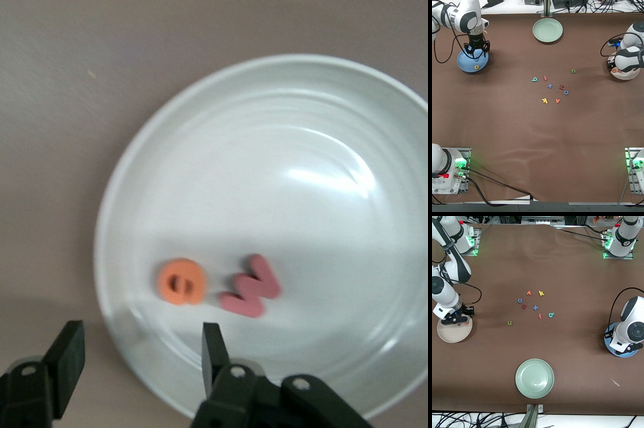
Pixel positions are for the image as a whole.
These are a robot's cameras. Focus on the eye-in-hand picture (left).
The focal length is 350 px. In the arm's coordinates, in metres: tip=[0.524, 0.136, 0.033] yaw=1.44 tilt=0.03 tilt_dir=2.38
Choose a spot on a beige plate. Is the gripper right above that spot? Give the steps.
Beige plate: pixel (343, 117)
Going straight down, the gripper lands at: (146, 321)
Offset right in the image ≈ 0.105 m
Offset up in the image ≈ 0.108 m
Image right, in the arm's axes = (cos(yaw), sin(yaw)) = (cos(1.44), sin(1.44)) = (0.130, 0.991)
Image up, in the arm's axes = (-sin(yaw), cos(yaw)) = (-0.991, 0.130)
Move = offset right × image right + offset up × image up = 0.105 × (0.130, 0.991) + 0.108 × (-0.991, 0.130) = (-0.093, 0.118) m
New position = tip + move = (0.524, 0.136) + (-0.093, 0.118) = (0.431, 0.254) m
Length of the move = √((-0.093)² + 0.118²) = 0.150 m
Lined up (within 0.02 m)? 0.150 ≥ 0.02, so no
